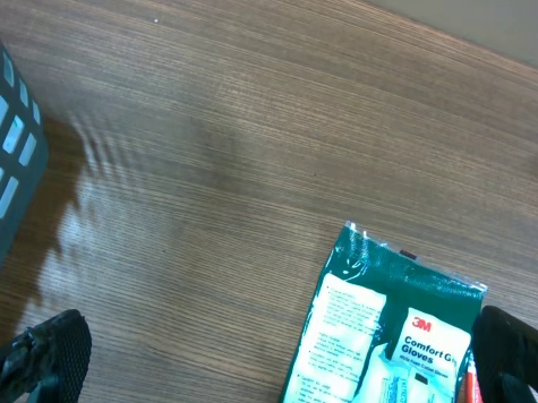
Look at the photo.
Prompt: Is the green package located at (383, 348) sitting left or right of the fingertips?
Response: right

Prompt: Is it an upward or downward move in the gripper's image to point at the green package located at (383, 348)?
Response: down

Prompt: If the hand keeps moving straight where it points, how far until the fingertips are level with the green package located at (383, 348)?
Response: approx. 5.2 in

